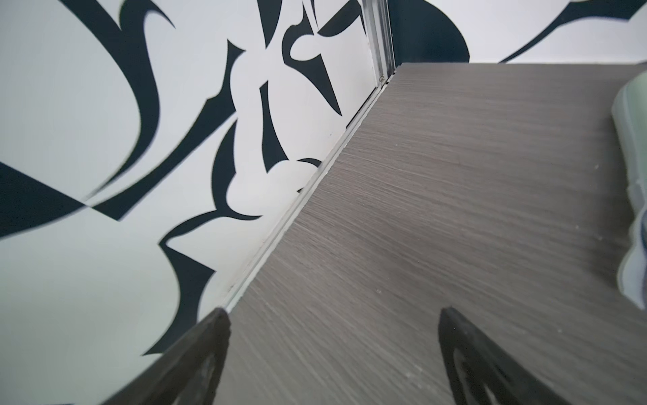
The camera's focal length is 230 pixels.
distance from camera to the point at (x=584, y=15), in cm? It's about 28.8 cm away.
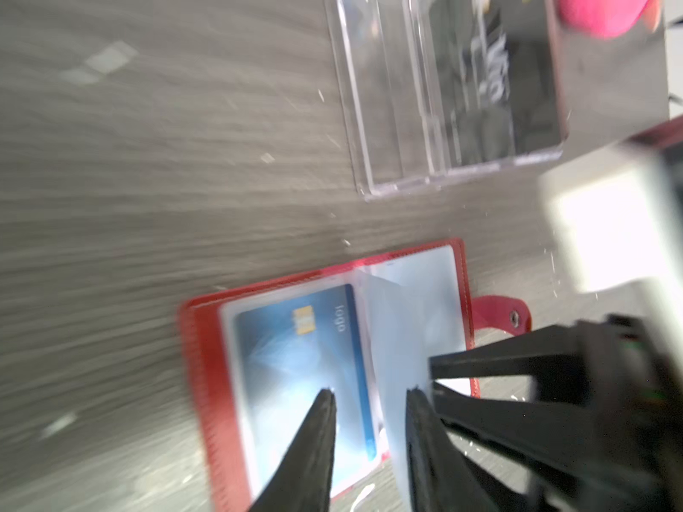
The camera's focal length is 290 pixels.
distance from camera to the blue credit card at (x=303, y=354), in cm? It's about 14.0 cm away.
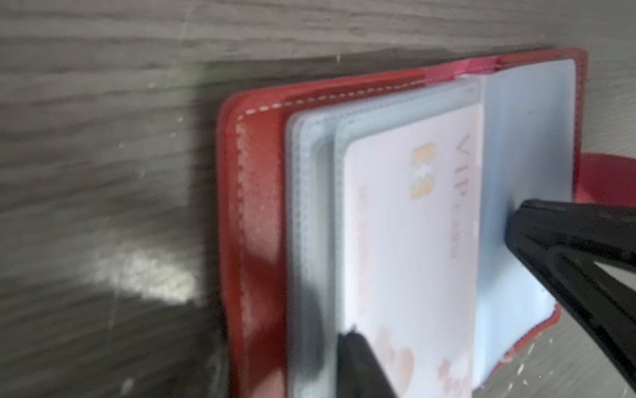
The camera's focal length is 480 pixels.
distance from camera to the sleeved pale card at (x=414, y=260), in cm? It's about 12.4 cm away.
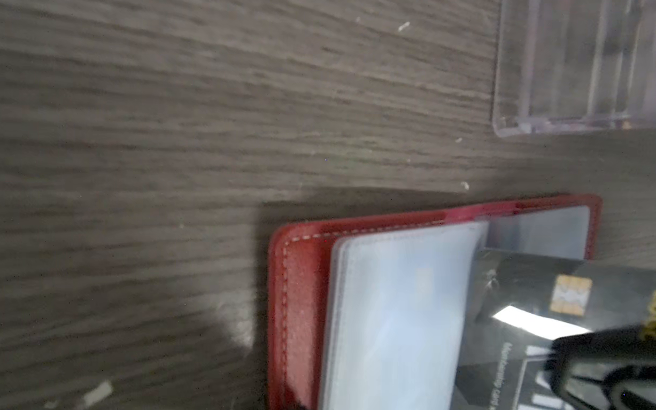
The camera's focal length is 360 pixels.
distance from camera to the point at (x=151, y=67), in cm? It's about 6.8 cm away.
